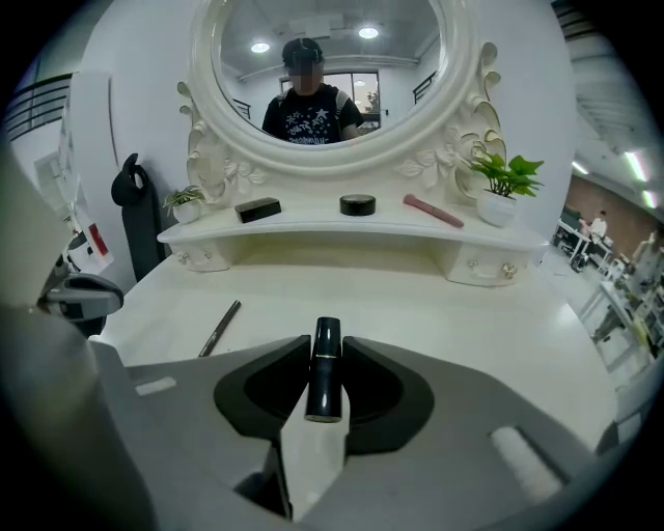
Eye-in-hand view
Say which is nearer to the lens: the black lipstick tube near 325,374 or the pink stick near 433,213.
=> The black lipstick tube.
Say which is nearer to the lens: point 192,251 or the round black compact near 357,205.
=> The round black compact near 357,205.
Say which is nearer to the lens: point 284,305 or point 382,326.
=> Point 382,326.
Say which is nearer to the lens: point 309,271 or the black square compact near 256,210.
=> The black square compact near 256,210.
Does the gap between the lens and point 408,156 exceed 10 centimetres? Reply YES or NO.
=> YES.
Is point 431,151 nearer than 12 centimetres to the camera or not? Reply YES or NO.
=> NO.
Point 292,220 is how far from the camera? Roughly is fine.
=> About 20 centimetres.
